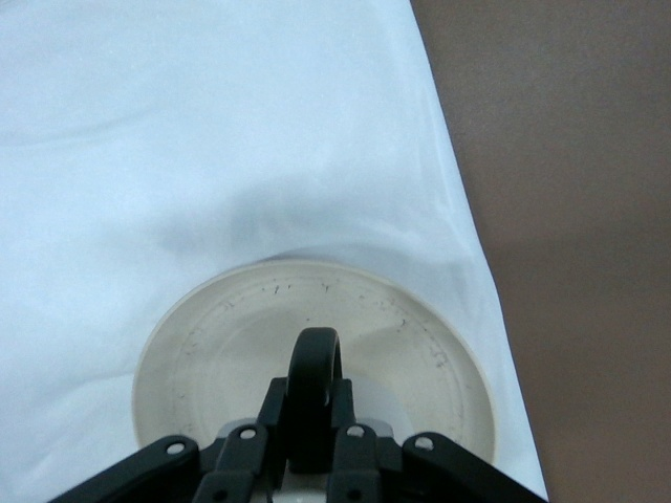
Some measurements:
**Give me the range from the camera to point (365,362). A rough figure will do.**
26 centimeters

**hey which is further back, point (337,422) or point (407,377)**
point (407,377)

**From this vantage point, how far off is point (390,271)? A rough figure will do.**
25 centimeters

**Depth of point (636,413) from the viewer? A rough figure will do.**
26 centimeters

